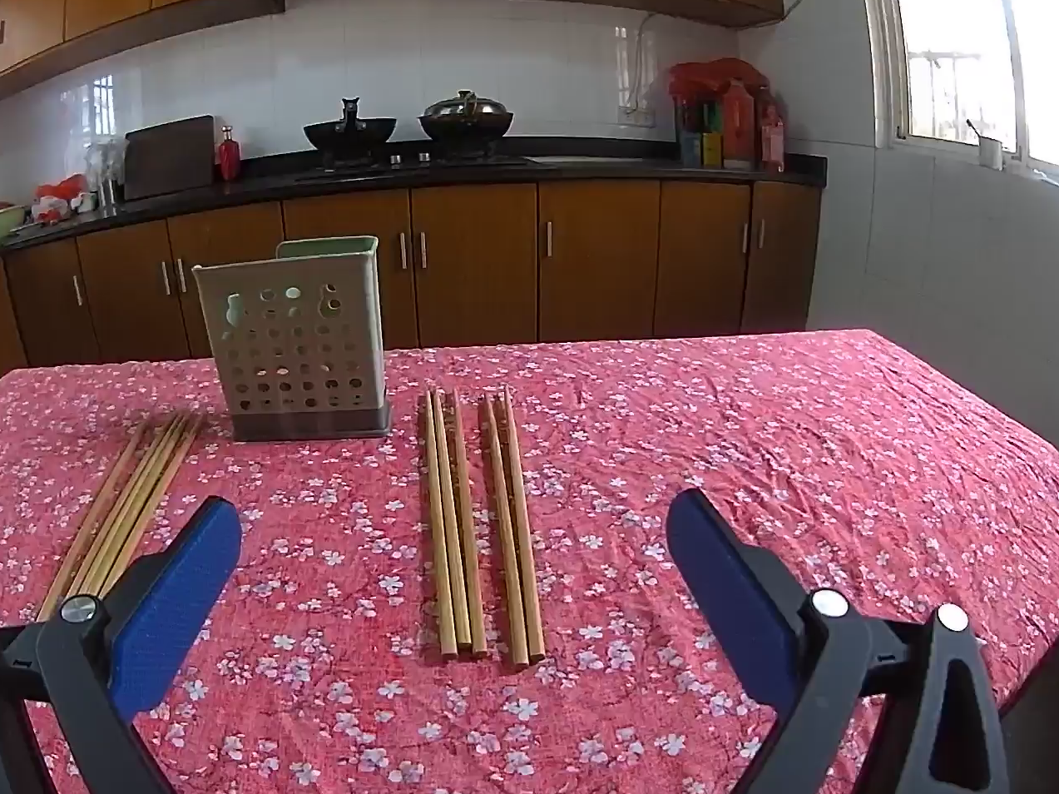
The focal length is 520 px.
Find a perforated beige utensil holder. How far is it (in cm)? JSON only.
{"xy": [296, 322], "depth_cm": 33.8}
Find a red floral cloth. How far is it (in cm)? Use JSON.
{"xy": [338, 757], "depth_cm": 14.9}
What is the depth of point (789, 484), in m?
0.283
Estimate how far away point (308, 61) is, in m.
1.674
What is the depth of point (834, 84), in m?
1.287
